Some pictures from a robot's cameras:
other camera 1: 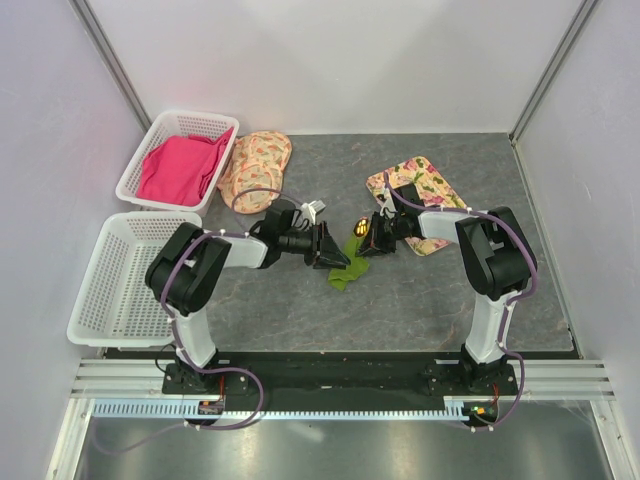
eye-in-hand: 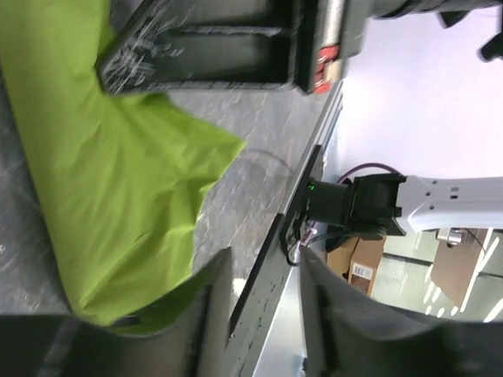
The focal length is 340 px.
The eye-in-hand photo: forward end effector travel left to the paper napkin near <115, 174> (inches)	1.5
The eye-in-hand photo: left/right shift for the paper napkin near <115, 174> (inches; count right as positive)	-2.8
